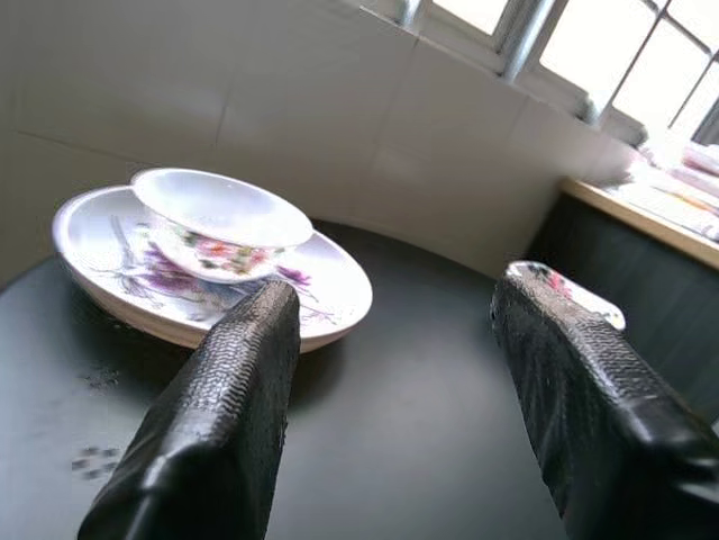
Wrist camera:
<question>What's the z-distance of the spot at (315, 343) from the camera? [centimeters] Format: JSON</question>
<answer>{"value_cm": 30}</answer>
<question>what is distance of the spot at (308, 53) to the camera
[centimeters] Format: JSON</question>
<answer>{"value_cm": 53}</answer>
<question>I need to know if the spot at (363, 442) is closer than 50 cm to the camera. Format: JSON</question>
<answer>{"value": true}</answer>
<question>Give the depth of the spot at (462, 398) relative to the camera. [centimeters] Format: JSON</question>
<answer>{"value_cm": 38}</answer>
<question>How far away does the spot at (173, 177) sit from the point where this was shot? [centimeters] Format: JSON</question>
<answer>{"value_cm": 36}</answer>
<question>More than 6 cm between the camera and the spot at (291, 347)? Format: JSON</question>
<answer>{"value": true}</answer>
